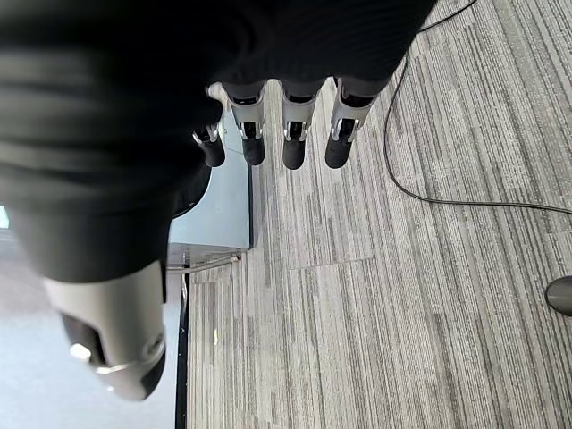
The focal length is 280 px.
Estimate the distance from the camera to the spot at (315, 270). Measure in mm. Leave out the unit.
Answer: 844
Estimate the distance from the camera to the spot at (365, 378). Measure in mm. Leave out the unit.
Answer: 695
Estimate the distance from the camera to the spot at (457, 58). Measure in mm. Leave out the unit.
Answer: 630
